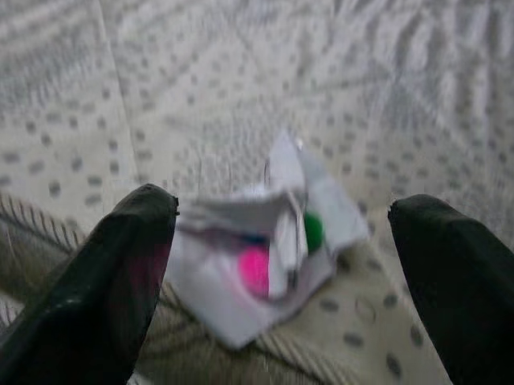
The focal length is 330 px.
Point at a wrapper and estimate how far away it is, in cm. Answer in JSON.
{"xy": [265, 260], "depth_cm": 13.4}
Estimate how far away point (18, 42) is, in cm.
22.8
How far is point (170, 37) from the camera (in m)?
0.25
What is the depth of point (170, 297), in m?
0.14
